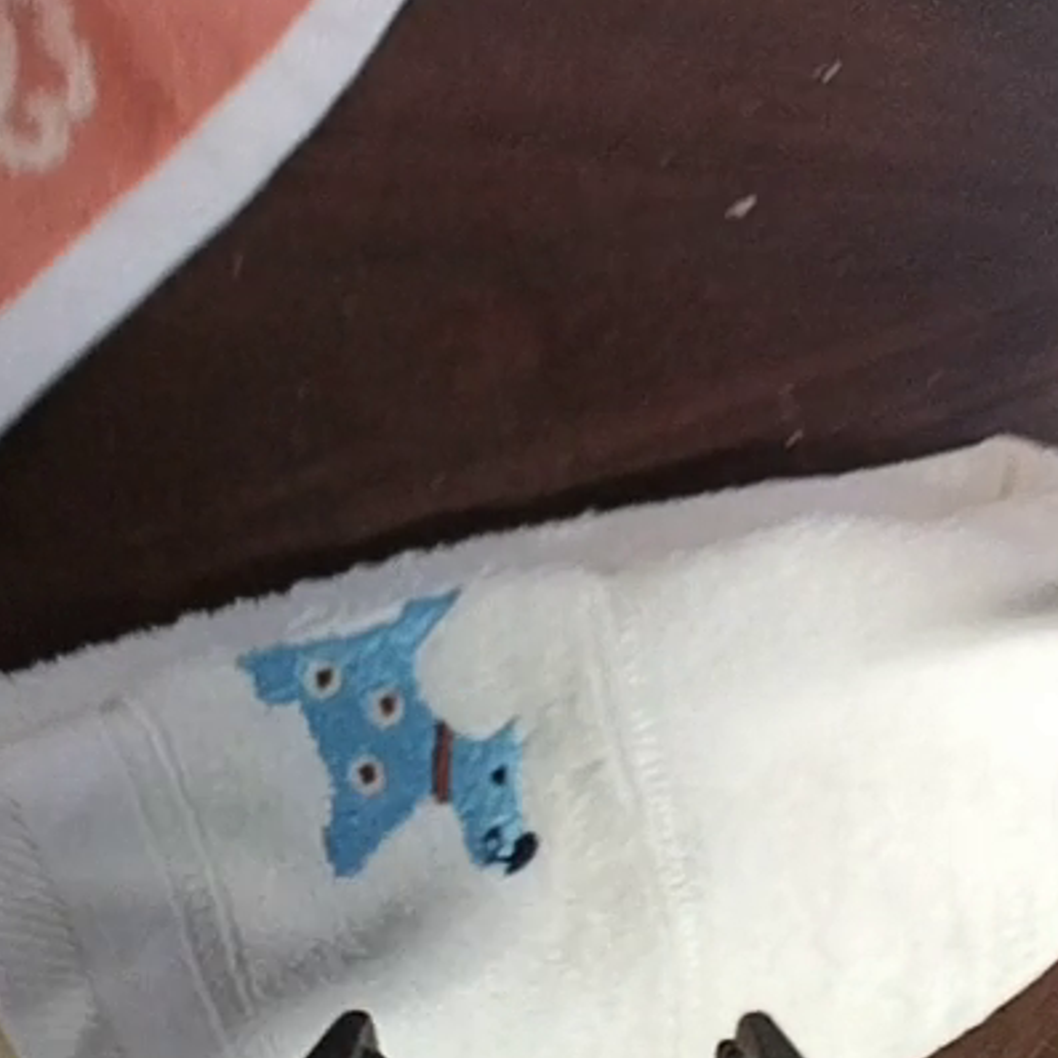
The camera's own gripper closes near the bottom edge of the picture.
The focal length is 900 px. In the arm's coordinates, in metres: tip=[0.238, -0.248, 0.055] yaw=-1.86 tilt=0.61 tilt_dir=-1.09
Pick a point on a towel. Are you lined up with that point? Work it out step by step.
Towel: at (560, 798)
Going straight down, the gripper lands at: (458, 958)
Offset right in the picture ≈ 0.016 m
Offset up in the picture ≈ 0.023 m
Picture right, in the arm's axes = (cos(yaw), sin(yaw)) = (cos(-1.86), sin(-1.86)) = (-0.285, -0.958)
Picture up, in the arm's axes = (-sin(yaw), cos(yaw)) = (0.958, -0.285)
Move = offset right · picture right + offset up · picture up = 0.016 · (-0.285, -0.958) + 0.023 · (0.958, -0.285) = (0.017, -0.022) m
Goal = tip + move = (0.238, -0.248) + (0.017, -0.022) = (0.255, -0.270) m
Distance to move = √(0.017² + (-0.022)²) = 0.028 m
Lined up (within 0.02 m)? 0.028 ≥ 0.02, so no
